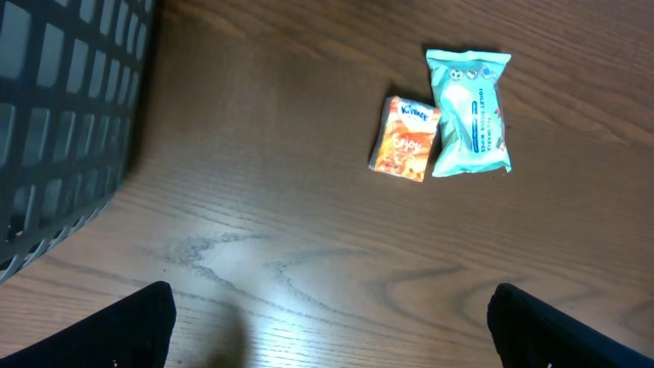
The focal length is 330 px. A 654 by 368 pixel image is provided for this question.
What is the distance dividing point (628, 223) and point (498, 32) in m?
0.287

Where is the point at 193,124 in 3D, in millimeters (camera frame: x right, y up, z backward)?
(-127, 57, -309)

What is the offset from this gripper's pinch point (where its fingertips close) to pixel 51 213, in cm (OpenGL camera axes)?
(-14.8, 1.9, -8.1)

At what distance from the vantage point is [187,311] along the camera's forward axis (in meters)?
0.329

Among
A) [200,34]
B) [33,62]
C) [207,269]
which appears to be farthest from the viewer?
[207,269]

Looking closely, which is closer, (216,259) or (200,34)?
(200,34)

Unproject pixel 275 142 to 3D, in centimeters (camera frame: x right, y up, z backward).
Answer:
(-5.2, 4.1, -32.3)

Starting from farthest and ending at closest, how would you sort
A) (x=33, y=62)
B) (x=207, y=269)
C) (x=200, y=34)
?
(x=207, y=269) → (x=200, y=34) → (x=33, y=62)

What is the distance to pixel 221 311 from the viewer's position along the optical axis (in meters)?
0.335

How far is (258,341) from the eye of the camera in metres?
0.345

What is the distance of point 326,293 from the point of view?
1.150 feet

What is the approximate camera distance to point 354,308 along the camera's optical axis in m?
0.357

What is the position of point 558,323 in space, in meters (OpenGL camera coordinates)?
(0.049, -0.029, -0.070)

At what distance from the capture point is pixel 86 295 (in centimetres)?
31.2

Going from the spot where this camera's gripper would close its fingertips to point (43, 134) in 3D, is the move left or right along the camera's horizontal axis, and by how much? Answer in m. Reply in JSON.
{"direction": "left", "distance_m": 0.131}

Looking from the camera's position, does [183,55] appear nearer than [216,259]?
Yes

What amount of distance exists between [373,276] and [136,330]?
0.979 feet

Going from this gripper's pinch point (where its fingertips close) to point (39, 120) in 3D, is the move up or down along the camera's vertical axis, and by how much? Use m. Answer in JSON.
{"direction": "up", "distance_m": 0.063}

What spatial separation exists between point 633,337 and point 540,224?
0.215 meters

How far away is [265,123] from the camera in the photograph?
31.9cm

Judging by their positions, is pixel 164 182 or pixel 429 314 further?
pixel 429 314

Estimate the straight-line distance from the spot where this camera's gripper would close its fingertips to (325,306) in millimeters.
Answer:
274

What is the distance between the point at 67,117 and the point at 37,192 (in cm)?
4.0

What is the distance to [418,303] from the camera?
36.9 centimetres

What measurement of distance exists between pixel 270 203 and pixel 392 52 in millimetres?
194

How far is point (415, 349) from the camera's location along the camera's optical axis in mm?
376

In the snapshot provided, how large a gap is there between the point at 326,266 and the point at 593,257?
0.329 metres
